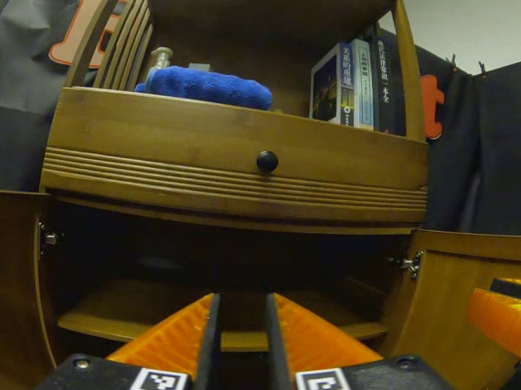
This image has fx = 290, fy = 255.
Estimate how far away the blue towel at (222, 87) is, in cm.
41.3
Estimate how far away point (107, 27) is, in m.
0.698
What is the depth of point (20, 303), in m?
0.221
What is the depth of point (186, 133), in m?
0.330
